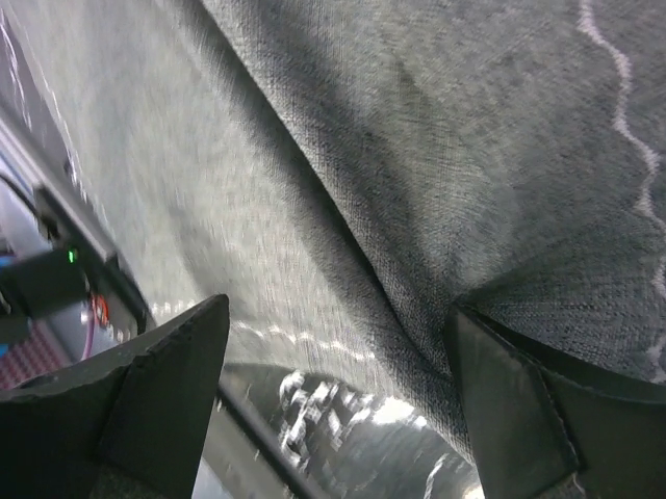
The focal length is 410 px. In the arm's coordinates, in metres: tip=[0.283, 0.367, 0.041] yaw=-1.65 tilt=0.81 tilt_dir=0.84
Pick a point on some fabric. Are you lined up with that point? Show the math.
Fabric: at (352, 166)
Going straight down, the gripper lands at: (353, 293)
Gap right in the image ≈ -0.004 m
Gap up in the image ≈ 0.048 m
Image right, in the arm's axes = (cos(yaw), sin(yaw)) = (cos(-1.65), sin(-1.65)) = (-0.079, -0.997)
Image up, in the arm's axes = (-sin(yaw), cos(yaw)) = (0.997, -0.079)
Move = gap right · image right + gap up · image up = -0.004 · (-0.079, -0.997) + 0.048 · (0.997, -0.079) = (0.048, 0.000) m
New position = tip + move = (0.283, 0.367) + (0.048, 0.000) = (0.331, 0.367) m
Length of the move = √(0.048² + 0.000²) = 0.048 m
Lined up (within 0.02 m)? 0.048 ≥ 0.02, so no
